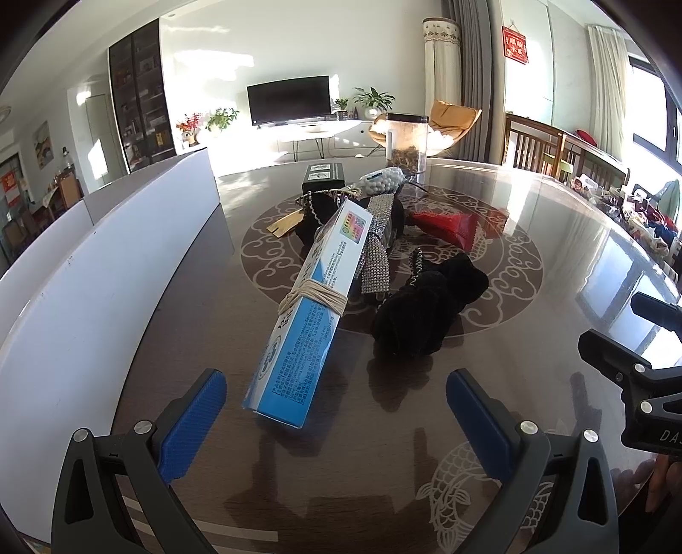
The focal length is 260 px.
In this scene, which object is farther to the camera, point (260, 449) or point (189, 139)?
point (189, 139)

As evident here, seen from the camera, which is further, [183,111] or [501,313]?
[183,111]

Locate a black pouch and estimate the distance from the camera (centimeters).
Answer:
(420,307), 13.1 centimeters

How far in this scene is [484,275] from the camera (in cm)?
16.2

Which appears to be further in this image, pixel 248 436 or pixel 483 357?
pixel 483 357

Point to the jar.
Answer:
[405,142]

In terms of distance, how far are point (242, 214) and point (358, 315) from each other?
0.250 meters

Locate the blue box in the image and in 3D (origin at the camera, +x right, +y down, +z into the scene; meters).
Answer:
(305, 315), at (-0.013, 0.009, 0.121)

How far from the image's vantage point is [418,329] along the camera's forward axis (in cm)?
12.6

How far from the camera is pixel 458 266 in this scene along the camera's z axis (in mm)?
161

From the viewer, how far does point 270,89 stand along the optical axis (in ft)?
6.909

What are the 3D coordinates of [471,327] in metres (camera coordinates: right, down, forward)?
(0.101, 0.023, 0.174)

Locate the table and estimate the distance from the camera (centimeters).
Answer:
[554,238], 27.1 centimeters

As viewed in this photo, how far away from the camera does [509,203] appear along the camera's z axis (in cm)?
35.3

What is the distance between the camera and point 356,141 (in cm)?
242.3

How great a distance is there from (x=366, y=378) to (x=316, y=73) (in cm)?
309.0

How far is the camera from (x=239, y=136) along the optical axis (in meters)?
2.358

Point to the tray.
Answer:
(106, 277)

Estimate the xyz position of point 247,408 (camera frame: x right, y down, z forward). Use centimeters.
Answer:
(-3.8, 4.9, 10.4)

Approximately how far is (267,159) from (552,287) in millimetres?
2940

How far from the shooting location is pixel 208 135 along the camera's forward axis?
2338 millimetres

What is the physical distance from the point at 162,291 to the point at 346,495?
23.6 cm
